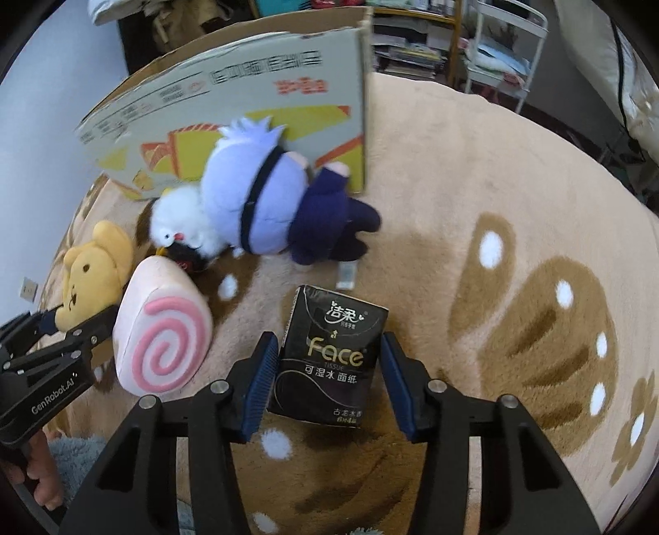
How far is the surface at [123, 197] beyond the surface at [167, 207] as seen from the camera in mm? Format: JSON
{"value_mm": 73}
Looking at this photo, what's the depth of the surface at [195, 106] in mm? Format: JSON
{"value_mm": 106}
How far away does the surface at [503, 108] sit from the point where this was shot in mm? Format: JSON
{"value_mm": 214}
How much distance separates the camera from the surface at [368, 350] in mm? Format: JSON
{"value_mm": 114}
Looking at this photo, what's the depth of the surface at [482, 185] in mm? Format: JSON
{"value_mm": 167}
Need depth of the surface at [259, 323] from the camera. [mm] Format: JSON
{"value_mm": 153}
